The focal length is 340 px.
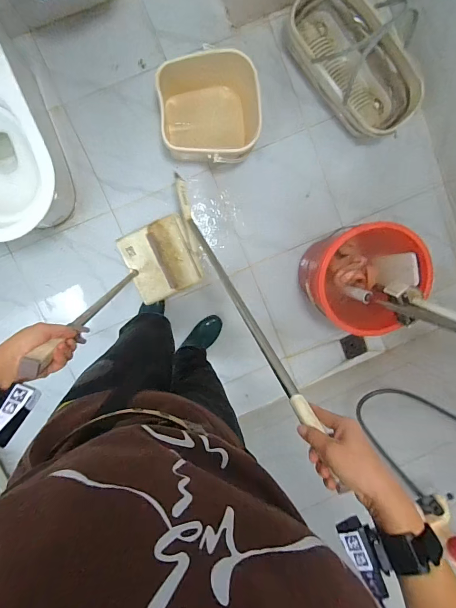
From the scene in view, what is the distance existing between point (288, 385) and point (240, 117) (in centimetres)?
103.3

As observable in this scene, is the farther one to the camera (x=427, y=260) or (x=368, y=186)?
(x=368, y=186)

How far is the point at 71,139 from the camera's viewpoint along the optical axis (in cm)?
114.5

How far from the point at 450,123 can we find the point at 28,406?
1566 millimetres

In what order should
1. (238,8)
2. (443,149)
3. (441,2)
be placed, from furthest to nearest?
1. (443,149)
2. (238,8)
3. (441,2)

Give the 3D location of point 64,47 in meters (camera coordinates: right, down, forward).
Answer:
(-0.557, -0.875, 1.078)

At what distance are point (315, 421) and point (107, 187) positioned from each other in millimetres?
1078

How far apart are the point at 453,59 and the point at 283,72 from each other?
0.55 meters

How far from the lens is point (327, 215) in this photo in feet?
4.37

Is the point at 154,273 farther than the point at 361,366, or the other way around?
the point at 361,366

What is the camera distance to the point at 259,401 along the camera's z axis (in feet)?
4.47

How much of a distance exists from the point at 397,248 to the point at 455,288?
63.2cm

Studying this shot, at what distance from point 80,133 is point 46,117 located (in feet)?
0.37

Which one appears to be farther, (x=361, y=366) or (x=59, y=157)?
(x=361, y=366)

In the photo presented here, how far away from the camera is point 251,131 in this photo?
1236 mm

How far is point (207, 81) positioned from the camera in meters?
1.10

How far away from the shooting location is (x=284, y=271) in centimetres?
136.7

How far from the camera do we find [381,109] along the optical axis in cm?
125.1

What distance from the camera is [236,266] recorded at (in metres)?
1.33

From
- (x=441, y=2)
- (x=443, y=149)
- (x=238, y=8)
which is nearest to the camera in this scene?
(x=441, y=2)

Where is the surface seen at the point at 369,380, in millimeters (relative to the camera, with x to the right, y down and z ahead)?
(537, 286, 1350)

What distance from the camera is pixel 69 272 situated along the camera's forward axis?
4.092 feet

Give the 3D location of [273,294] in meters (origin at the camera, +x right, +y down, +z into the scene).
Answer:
(0.179, -0.040, 1.379)
